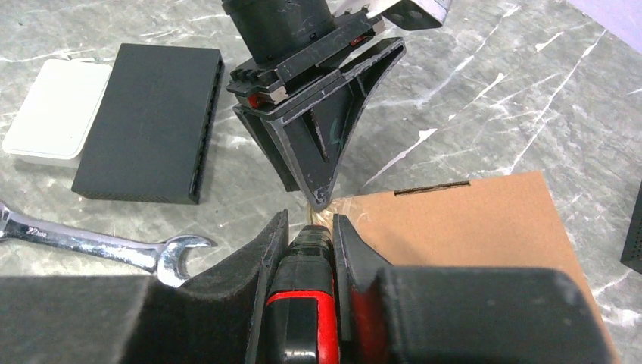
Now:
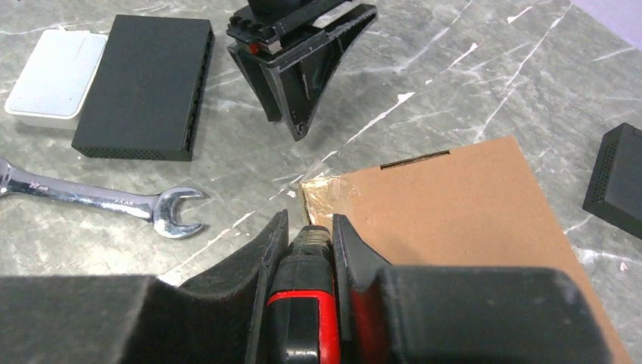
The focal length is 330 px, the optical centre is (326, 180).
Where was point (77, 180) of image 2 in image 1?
[77, 224]
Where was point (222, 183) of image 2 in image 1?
[230, 230]
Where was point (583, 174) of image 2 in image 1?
[620, 222]
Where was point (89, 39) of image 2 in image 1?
[93, 68]
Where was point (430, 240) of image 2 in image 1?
hidden
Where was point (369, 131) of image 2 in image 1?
[388, 172]
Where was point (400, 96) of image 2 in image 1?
[421, 133]
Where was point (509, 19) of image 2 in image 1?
[537, 46]
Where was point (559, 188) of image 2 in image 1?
[594, 238]
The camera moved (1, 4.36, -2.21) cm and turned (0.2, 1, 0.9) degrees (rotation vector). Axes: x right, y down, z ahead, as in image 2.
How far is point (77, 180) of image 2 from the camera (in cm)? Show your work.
In image 1: (77, 224)
Lens distortion: small
Without the rotation = (77, 224) rotated by (-0.2, -1, -0.9) degrees = (68, 230)
Disparity in y = 230 − 180 = 50 px
Pixels from centre = 230 − 180 = 50 px
Depth = (focal length × move down − pixels from centre × move ahead) / disparity = (330 × 4.36 − 50 × (-2.21)) / 50 = (1438.8 − (-110.5)) / 50 = 1549.3 / 50 = 31.0 cm
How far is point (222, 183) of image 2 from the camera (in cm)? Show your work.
In image 1: (230, 230)
Lens distortion: small
Without the rotation = (230, 230) rotated by (-0.2, -1, -0.9) degrees = (224, 233)
Disparity in y = 233 − 183 = 50 px
Pixels from centre = 233 − 180 = 53 px
Depth = (focal length × move down − pixels from centre × move ahead) / disparity = (330 × 4.36 − 53 × (-2.21)) / 50 = (1438.8 − (-117.13)) / 50 = 1555.93 / 50 = 31.1 cm
